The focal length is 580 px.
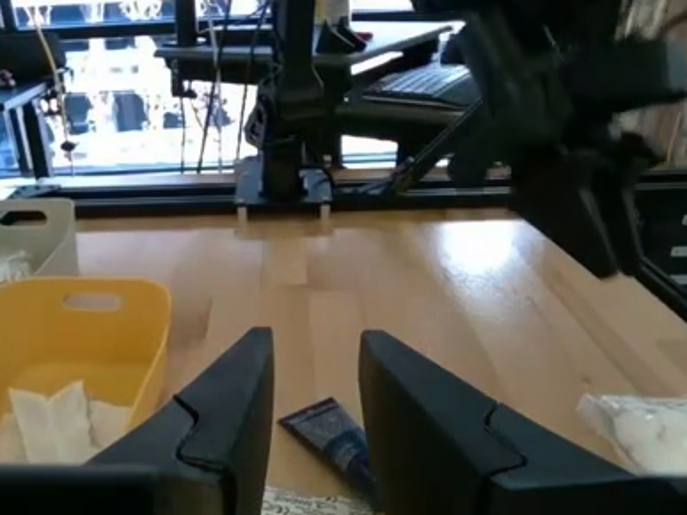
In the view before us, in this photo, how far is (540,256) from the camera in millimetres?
660

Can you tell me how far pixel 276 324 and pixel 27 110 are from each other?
199.3 cm

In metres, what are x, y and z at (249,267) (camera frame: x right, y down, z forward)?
(-0.103, 0.011, 0.618)

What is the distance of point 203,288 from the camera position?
0.57 m

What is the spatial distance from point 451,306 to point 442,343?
0.208 ft

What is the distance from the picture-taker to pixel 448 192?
0.79m

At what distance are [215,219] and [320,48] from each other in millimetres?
478

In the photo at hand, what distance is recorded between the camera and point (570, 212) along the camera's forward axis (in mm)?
384

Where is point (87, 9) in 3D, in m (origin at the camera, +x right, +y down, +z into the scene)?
(-1.361, -1.326, 2.881)

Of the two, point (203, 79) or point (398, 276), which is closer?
point (398, 276)

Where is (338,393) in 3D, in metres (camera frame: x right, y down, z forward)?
(-0.005, 0.103, 0.441)

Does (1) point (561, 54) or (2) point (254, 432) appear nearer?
(2) point (254, 432)

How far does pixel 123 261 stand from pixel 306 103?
0.28 metres

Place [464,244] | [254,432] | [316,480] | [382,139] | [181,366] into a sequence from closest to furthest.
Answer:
[254,432] → [316,480] → [181,366] → [464,244] → [382,139]

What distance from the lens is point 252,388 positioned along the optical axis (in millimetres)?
78

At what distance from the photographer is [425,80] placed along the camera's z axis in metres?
1.12

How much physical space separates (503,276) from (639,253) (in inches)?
8.93

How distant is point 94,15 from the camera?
9.495ft

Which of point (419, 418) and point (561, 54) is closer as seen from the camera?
point (419, 418)

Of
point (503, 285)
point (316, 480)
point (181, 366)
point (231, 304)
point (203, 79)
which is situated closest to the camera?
point (316, 480)

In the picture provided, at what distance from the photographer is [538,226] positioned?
40.4 cm

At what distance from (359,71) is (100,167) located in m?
2.52

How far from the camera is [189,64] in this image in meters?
1.17
